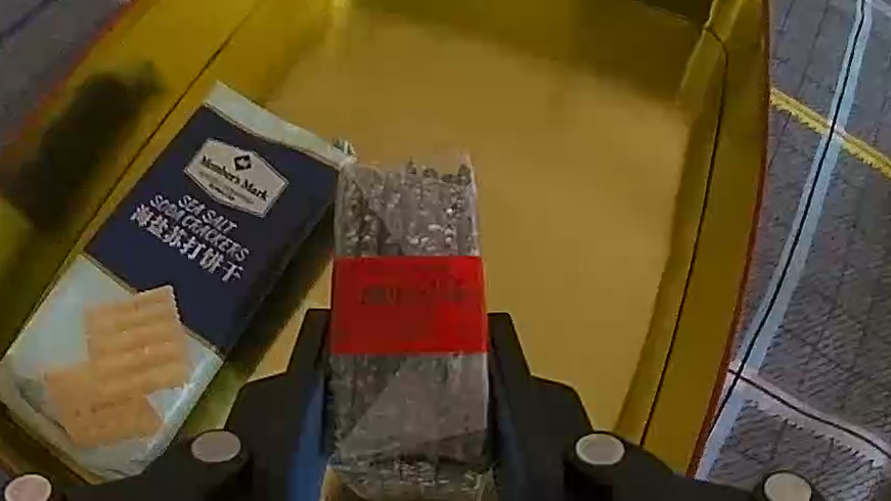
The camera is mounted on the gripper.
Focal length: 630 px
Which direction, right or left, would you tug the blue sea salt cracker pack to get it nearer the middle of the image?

Right

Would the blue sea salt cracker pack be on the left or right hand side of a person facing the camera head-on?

Right

